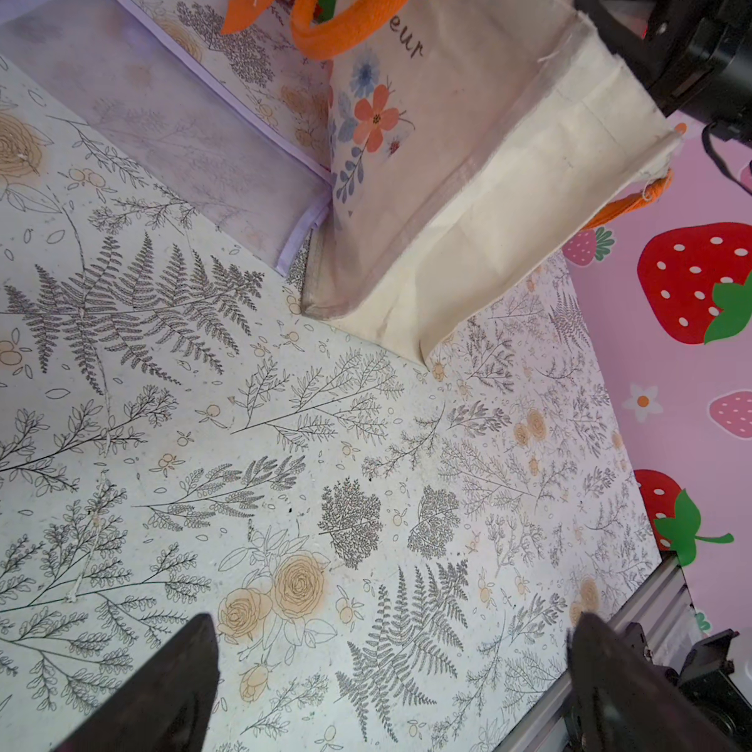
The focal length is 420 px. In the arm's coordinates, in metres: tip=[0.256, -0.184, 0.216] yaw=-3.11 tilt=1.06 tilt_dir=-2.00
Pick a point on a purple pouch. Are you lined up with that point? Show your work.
Purple pouch: at (178, 124)
Going straight down, the gripper lands at: (180, 609)
Gap right in the picture ≈ -0.067 m
Gap up in the picture ≈ 0.319 m
Picture right, in the arm's axes = (cos(yaw), sin(yaw)) = (cos(-3.11), sin(-3.11)) = (-1.000, -0.032)
Picture up, in the arm's axes = (-sin(yaw), cos(yaw)) = (0.032, -1.000)
Move = gap right × picture right + gap up × picture up = -0.067 × (-1.000, -0.032) + 0.319 × (0.032, -1.000) = (0.077, -0.317) m
Goal = tip + move = (0.256, -0.184) + (0.077, -0.317) = (0.333, -0.501) m
Distance to move = √(0.077² + (-0.317)²) = 0.326 m
Lined up (within 0.02 m)? 0.326 ≥ 0.02, so no
